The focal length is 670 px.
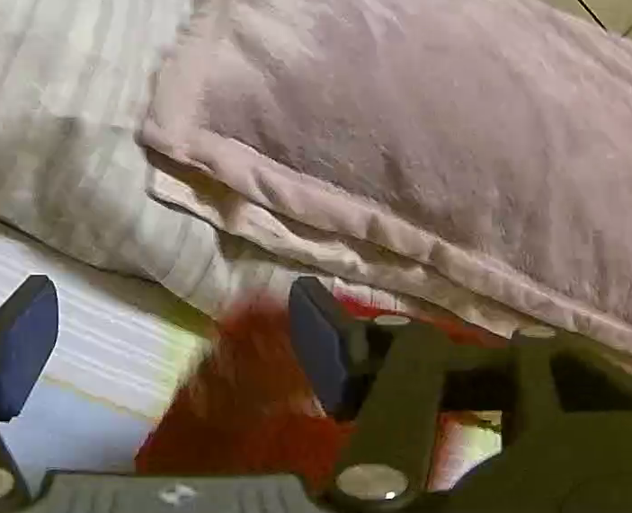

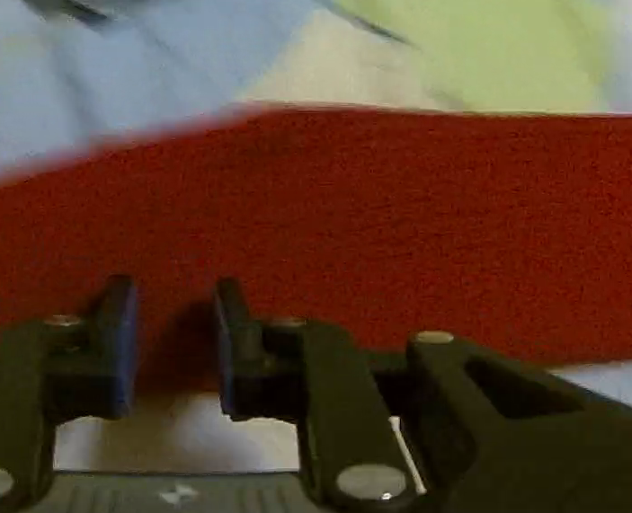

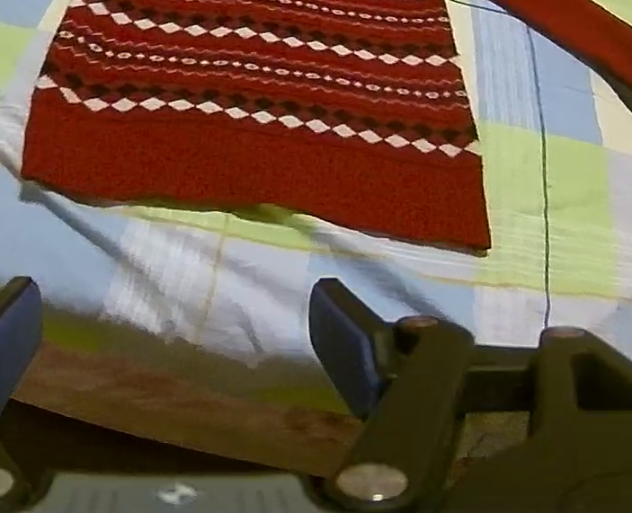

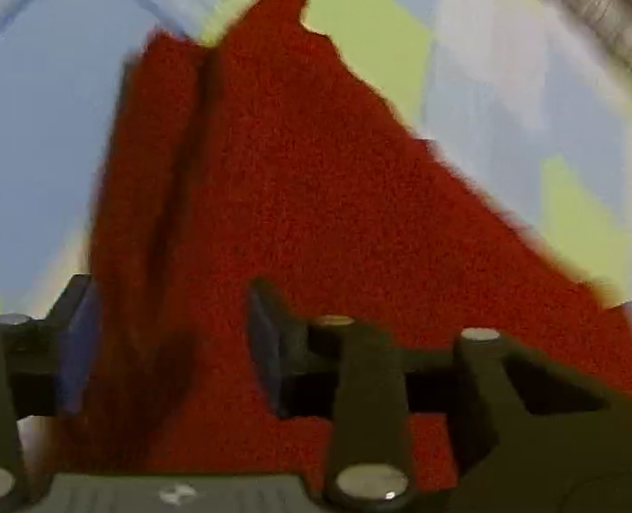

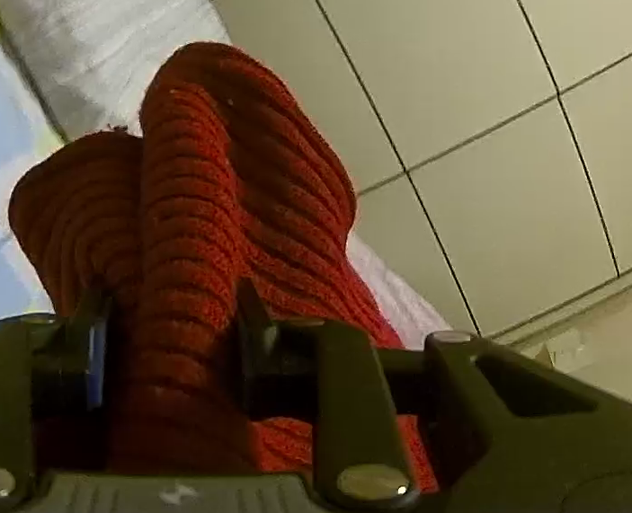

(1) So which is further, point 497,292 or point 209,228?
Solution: point 497,292
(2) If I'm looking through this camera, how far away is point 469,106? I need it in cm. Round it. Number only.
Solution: 242
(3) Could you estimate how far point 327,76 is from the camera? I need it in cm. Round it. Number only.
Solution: 238
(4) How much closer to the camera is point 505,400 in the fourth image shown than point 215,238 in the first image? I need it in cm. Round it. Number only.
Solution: 28
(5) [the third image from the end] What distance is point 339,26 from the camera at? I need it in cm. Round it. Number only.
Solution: 63
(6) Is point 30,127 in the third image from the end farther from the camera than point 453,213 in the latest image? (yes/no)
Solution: No.
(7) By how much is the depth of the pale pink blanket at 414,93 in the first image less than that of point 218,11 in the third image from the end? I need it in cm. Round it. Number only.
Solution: 20
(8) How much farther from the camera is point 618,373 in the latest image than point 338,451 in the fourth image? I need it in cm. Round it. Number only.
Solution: 238
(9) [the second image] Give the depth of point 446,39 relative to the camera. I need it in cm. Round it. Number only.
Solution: 29
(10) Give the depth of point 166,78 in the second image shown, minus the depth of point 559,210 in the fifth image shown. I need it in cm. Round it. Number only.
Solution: -240
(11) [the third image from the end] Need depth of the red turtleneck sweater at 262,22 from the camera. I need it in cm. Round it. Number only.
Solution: 62
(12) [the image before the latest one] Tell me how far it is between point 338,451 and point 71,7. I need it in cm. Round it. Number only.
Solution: 25
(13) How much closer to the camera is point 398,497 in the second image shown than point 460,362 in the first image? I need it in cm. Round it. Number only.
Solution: 3
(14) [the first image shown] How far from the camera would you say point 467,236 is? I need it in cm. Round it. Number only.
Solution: 44
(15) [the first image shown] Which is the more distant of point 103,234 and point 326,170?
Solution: point 326,170
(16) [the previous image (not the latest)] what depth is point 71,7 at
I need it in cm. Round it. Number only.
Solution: 26
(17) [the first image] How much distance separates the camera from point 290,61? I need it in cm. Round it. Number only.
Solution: 37
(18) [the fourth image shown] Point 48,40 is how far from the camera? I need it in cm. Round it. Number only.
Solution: 25
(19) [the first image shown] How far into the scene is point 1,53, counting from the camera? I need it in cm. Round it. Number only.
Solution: 28
